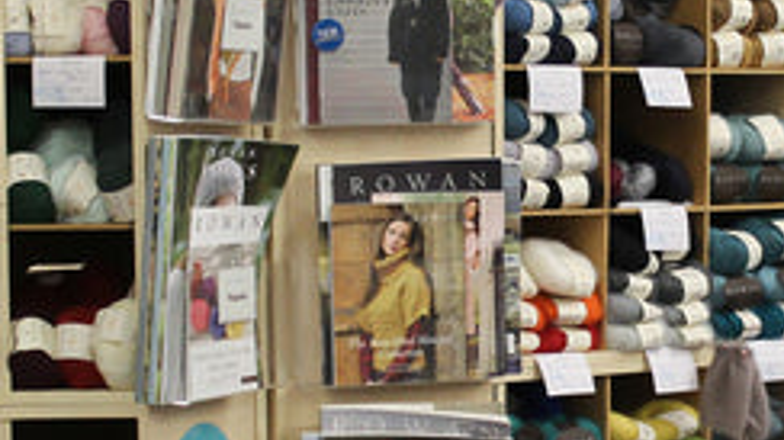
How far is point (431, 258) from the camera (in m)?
3.326
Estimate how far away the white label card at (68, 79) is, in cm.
348.2
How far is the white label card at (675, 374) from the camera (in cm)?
435.9
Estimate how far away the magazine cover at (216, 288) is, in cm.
317.4
